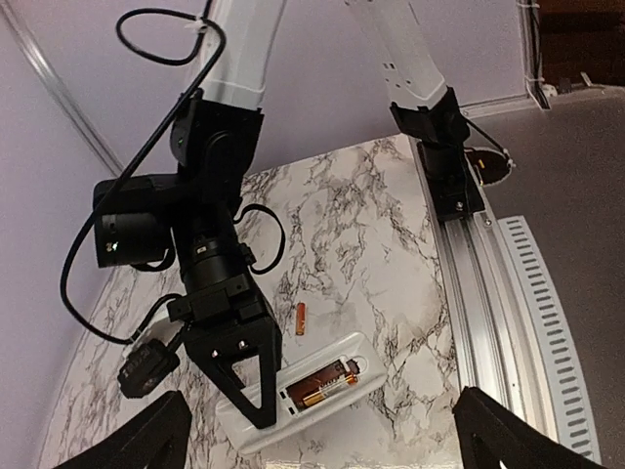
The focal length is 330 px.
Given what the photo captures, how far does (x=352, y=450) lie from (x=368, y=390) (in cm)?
10.6

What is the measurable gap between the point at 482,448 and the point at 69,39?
36.76 inches

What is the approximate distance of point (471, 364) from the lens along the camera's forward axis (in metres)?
0.29

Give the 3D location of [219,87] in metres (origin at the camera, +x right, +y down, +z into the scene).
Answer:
(-0.072, -0.111, 0.213)

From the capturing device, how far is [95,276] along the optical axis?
0.67 m

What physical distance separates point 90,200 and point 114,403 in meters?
0.52

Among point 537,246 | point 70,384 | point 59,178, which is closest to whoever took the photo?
point 537,246

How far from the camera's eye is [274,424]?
213mm

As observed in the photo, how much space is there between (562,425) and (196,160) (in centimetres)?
38.7

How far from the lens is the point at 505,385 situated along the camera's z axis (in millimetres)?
262

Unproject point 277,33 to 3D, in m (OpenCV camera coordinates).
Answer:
(-0.076, -0.384, 0.526)

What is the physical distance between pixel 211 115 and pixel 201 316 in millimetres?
140

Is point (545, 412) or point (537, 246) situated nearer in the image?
point (545, 412)

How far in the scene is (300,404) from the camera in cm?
22.0

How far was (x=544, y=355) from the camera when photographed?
0.858 feet

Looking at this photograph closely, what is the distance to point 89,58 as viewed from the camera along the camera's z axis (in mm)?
557

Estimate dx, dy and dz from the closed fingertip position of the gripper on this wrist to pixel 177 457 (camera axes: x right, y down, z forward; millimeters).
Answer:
(-45, 14, -12)

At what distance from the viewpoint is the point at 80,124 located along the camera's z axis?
0.67 meters

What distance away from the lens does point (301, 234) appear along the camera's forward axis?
518mm

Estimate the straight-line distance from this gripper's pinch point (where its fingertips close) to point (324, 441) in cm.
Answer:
24.9

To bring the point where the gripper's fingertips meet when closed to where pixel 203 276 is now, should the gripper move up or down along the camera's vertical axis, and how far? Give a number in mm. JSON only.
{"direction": "up", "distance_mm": 27}

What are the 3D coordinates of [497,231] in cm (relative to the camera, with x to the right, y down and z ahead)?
(23.0, -1.3, 38.2)

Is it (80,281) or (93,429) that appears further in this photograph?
(80,281)

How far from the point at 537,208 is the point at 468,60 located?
0.34 metres

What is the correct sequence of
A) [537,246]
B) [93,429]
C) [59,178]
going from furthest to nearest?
[59,178]
[93,429]
[537,246]

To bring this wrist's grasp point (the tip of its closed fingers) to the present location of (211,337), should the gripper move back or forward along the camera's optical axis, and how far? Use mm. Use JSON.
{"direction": "forward", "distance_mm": 123}

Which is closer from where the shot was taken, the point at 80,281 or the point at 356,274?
the point at 356,274
